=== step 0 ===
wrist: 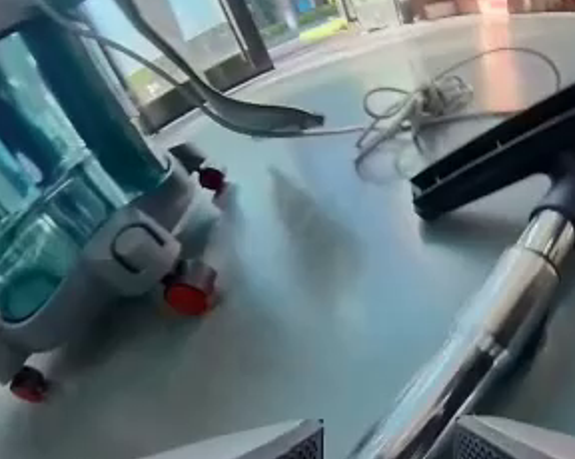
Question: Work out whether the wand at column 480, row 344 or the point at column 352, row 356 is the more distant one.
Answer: The point at column 352, row 356

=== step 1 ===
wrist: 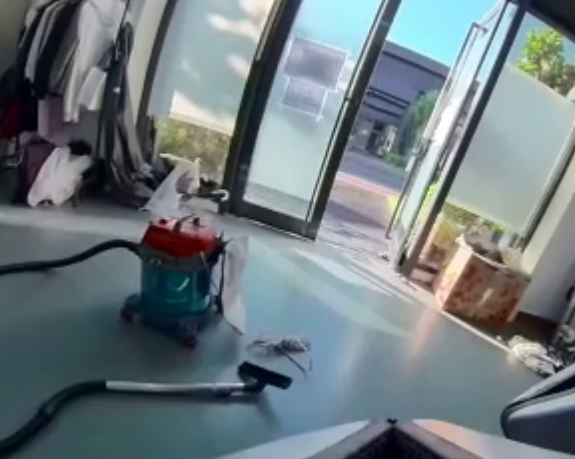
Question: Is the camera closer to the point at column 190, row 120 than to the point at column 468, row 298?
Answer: No

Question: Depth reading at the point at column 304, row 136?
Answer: 238.4 centimeters

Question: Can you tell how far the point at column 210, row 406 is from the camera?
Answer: 96.3 centimeters

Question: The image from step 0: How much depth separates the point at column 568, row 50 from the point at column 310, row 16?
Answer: 189.8 centimeters

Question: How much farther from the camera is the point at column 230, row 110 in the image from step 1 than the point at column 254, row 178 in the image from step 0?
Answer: 200.4 centimeters

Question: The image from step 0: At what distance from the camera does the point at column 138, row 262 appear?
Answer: 26.7 centimeters

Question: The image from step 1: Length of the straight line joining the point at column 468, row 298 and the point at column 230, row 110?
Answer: 237.2 centimeters

